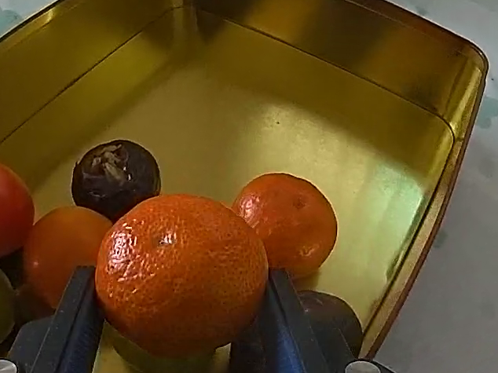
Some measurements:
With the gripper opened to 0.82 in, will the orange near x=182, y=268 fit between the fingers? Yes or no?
No

